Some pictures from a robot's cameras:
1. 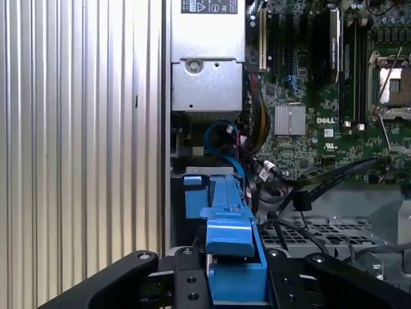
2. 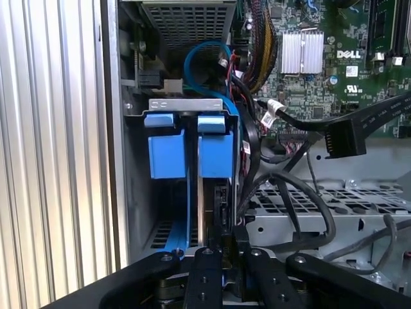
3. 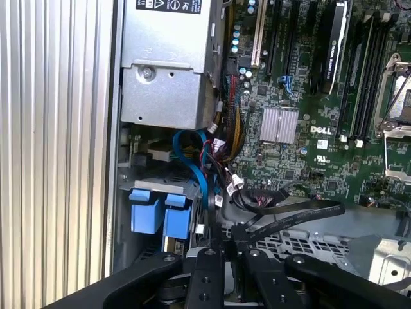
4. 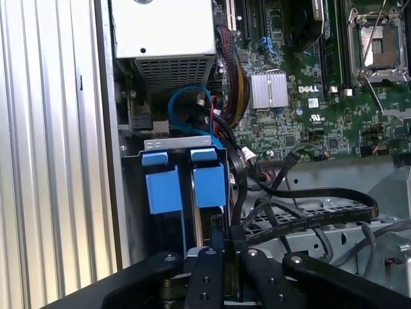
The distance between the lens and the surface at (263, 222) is 27 centimetres.
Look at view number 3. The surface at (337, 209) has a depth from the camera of 20 centimetres.
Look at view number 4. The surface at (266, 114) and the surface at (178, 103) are 12 centimetres apart.
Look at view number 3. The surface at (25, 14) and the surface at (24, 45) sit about 4 centimetres from each other.
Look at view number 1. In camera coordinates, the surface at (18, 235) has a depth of 40 centimetres.
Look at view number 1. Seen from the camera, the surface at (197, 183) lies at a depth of 23 centimetres.
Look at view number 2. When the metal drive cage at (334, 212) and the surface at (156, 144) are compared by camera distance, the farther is the metal drive cage at (334, 212).
